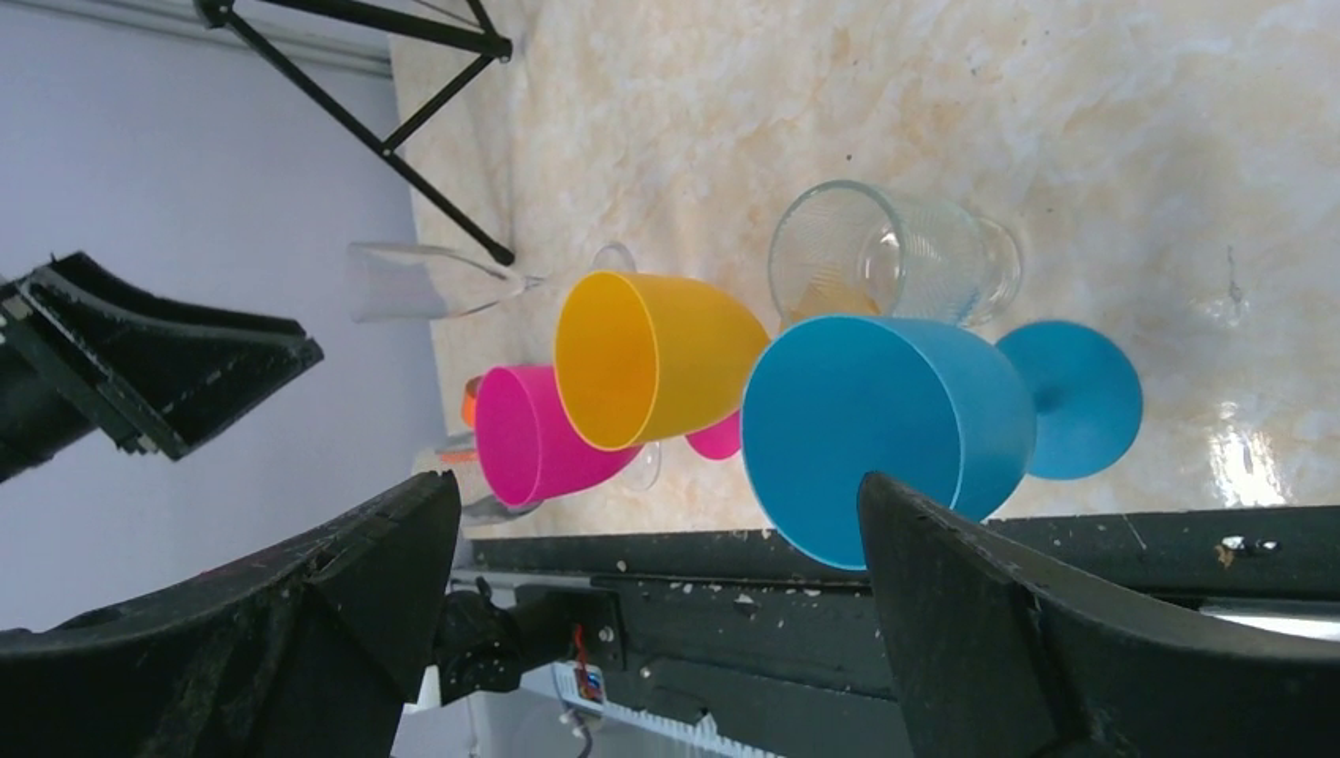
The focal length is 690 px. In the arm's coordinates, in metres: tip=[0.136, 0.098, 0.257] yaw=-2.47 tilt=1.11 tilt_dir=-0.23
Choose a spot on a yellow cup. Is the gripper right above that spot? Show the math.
Yellow cup: at (658, 346)
Spot straight below the gripper: (1086, 399)
Gap right in the image ≈ -0.105 m
Gap up in the image ≈ 0.024 m
Image right, in the arm's axes = (cos(yaw), sin(yaw)) = (cos(-2.47), sin(-2.47)) = (-0.783, -0.622)
Image up, in the arm's axes = (-sin(yaw), cos(yaw)) = (0.622, -0.783)
Move = gap right * image right + gap up * image up = -0.105 * (-0.783, -0.622) + 0.024 * (0.622, -0.783) = (0.097, 0.047) m
New position = tip + move = (0.136, 0.098) + (0.097, 0.047) = (0.233, 0.145) m
Length of the move = sqrt(0.097^2 + 0.047^2) = 0.108 m
Lined up (within 0.02 m)? 0.108 >= 0.02, so no
